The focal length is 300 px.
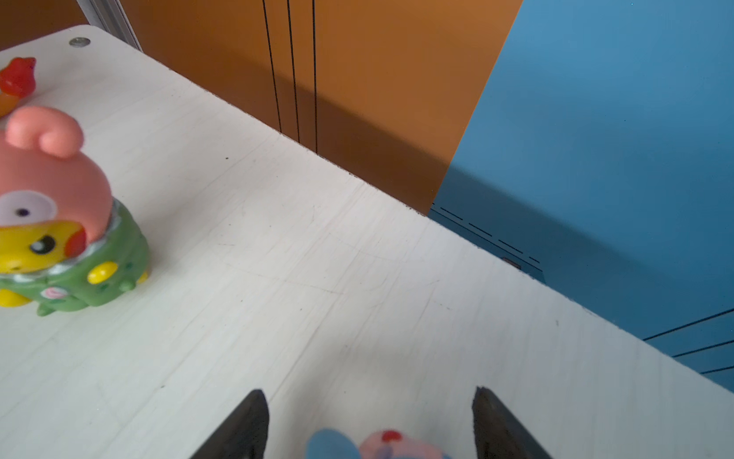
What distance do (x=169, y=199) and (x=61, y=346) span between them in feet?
0.223

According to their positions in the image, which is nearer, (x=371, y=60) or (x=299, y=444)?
(x=299, y=444)

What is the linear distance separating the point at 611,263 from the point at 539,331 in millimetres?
291

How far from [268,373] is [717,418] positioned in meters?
0.186

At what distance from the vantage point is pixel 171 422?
0.330 ft

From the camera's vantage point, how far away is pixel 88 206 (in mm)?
91

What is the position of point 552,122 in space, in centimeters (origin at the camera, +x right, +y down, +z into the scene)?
(17.4, -9.3, 27.7)

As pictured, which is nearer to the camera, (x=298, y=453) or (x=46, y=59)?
(x=298, y=453)

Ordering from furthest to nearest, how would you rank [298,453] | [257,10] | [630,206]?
1. [257,10]
2. [630,206]
3. [298,453]

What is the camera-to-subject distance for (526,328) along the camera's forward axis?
0.134 meters

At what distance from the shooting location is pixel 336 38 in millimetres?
338

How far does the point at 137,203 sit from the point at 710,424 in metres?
0.268

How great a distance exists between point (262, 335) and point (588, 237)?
1.198 ft

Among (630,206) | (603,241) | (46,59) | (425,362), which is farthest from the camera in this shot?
(603,241)

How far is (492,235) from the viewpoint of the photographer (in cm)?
40.8

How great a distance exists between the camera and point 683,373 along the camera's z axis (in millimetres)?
131

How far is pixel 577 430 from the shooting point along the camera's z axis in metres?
0.114

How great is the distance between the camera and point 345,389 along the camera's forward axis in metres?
0.112

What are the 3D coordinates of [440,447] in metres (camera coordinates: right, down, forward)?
(0.027, 0.074, 0.106)

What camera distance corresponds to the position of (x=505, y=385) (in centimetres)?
12.0

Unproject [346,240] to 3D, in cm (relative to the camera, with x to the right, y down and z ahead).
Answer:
(-1.0, 0.5, 14.7)

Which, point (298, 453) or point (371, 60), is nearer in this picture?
point (298, 453)

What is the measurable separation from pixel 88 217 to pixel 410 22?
11.56 inches
